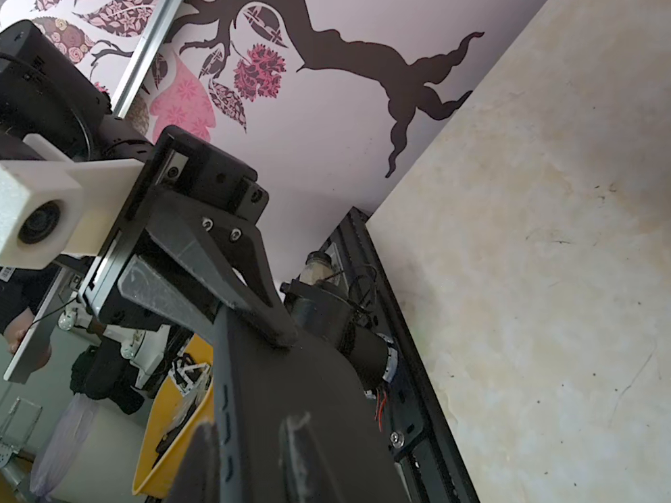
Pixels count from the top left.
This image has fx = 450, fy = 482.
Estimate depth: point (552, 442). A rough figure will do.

16 in

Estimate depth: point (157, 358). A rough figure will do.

53 in

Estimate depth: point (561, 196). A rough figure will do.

19 in

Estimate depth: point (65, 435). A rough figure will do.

51 in

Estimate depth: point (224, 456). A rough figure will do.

4 in

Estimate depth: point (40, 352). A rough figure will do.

37 in

